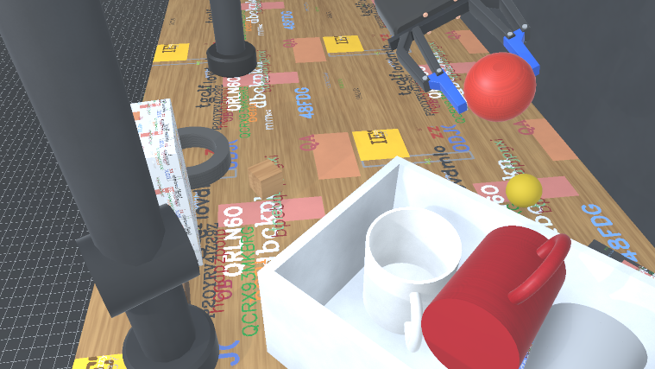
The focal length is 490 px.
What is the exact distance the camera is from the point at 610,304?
41.7 centimetres

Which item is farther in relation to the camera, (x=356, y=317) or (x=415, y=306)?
(x=356, y=317)

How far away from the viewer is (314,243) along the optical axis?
1.391 feet

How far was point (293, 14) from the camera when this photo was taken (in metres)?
1.084

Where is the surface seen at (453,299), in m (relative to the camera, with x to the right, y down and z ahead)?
(0.088, 0.080, 0.342)

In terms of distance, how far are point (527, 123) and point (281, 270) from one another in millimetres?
539

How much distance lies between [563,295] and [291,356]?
0.252 m

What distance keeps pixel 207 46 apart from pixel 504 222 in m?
0.715

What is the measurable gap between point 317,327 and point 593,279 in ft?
0.788

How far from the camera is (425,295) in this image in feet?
1.383

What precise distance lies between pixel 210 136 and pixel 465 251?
1.262ft

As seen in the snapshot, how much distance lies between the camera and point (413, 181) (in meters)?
0.495

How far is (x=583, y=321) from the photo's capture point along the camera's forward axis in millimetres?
364

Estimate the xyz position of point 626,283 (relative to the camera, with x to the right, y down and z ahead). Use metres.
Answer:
(0.243, 0.081, 0.398)

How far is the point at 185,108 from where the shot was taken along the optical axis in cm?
78.9

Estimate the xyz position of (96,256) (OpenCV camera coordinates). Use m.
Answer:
(-0.157, 0.048, 0.329)

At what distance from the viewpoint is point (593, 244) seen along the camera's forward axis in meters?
0.547

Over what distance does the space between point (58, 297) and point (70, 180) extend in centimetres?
124.6

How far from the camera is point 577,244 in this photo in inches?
16.41

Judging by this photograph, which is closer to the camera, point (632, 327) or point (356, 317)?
point (632, 327)
